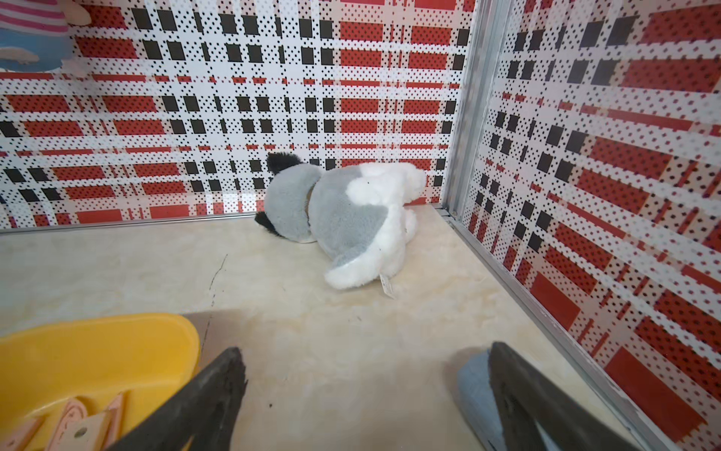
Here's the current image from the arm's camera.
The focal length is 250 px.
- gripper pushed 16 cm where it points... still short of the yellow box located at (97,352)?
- No.
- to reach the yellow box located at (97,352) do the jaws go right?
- No.
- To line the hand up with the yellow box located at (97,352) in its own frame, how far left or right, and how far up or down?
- Left by 21.8 cm; down by 9.4 cm.
